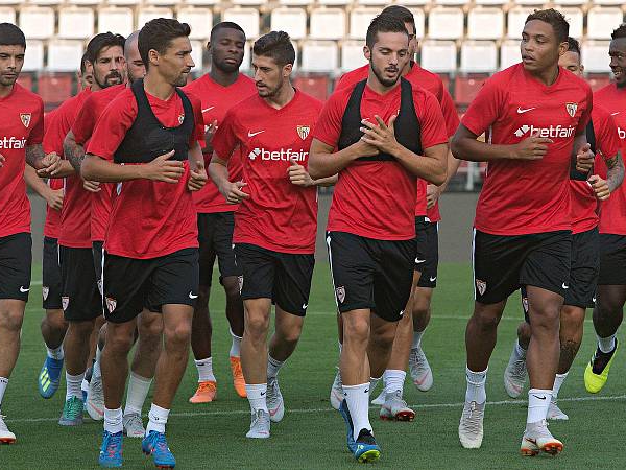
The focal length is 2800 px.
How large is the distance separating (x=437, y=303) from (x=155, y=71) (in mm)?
17623

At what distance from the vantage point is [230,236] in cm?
1820

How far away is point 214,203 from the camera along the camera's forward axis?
714 inches

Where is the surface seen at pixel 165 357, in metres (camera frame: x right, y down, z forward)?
(-0.71, 0.59, 13.44)

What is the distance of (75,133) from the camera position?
15.3 metres

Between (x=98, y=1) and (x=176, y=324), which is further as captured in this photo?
(x=98, y=1)

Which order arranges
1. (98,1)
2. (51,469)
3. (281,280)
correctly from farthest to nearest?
(98,1) → (281,280) → (51,469)

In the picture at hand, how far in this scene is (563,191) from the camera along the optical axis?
1432 centimetres

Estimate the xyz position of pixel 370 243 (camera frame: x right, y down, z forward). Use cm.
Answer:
(29, 4, 1398)

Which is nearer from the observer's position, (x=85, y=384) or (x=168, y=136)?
(x=168, y=136)

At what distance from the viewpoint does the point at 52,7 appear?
164ft

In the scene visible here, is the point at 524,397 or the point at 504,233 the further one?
the point at 524,397

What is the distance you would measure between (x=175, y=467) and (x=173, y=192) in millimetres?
1432

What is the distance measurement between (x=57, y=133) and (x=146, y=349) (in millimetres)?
3483

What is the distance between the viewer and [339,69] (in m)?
45.8

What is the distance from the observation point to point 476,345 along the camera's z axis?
14.7m

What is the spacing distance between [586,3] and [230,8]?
6.26 meters

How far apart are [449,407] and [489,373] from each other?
3.06m

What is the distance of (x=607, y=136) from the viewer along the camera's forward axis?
15.5m

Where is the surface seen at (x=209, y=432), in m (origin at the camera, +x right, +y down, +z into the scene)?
(-0.57, 1.09, 15.42)

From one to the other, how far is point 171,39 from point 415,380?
5617 mm

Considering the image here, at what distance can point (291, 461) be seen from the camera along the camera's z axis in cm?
1360

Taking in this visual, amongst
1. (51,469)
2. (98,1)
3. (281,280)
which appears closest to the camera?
(51,469)
